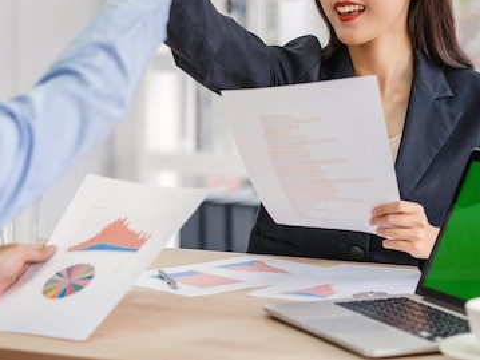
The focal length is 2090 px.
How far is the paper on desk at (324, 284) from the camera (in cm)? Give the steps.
Edge pixels: (250, 293), (418, 281)
True size: about 22.4 cm
Size in the image = sqrt((418 - 250)^2 + (293 - 281)^2) = 168 px
Distance = focal length * true size / size in the image = 2090 * 22.4 / 168 = 278.7 cm
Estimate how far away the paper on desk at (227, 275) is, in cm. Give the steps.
Edge pixels: (141, 286), (303, 262)
True size: about 22.4 cm
Size in the image = sqrt((303 - 141)^2 + (286 - 262)^2) = 164 px
Distance = focal length * true size / size in the image = 2090 * 22.4 / 164 = 285.5 cm
